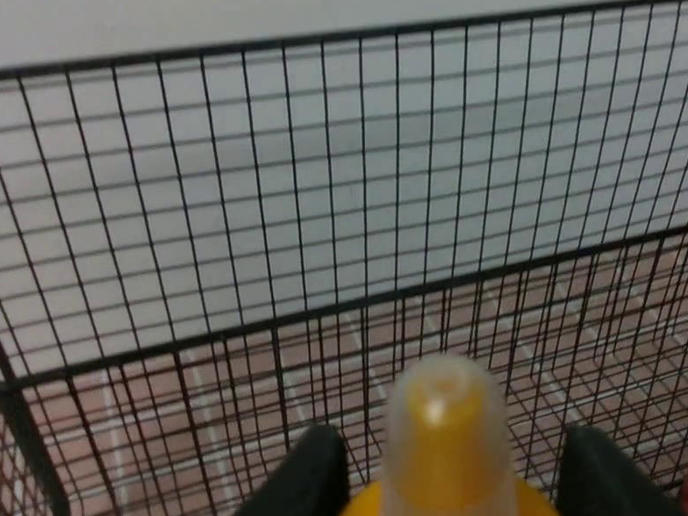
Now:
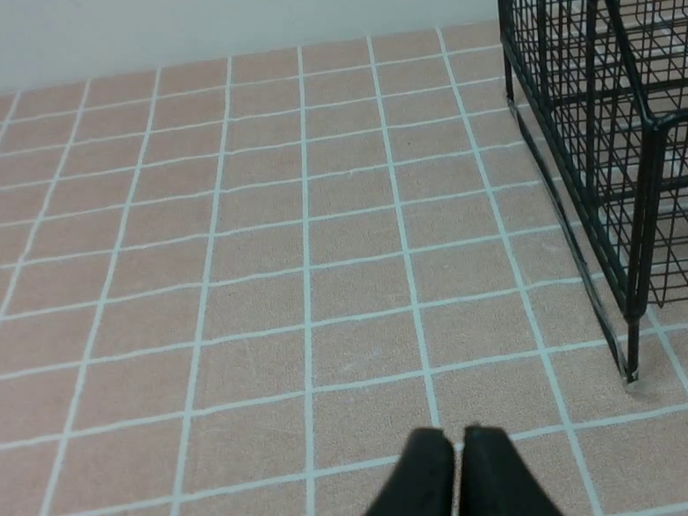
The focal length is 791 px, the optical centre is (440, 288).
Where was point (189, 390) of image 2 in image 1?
out of view
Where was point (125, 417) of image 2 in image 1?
out of view
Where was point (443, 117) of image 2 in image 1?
out of view
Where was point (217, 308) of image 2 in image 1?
out of view
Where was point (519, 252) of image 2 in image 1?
out of view
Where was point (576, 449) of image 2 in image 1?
out of view
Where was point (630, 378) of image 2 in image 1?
out of view
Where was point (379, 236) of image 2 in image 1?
out of view
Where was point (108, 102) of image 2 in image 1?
out of view
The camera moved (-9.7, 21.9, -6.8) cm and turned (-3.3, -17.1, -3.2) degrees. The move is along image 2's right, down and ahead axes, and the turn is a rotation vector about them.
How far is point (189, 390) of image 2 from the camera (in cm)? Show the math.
Match in image 1: out of view, so can't triangulate
Depth ~ 31.8 cm
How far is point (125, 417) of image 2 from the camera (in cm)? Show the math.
Match in image 1: out of view, so can't triangulate
Depth ~ 31.0 cm
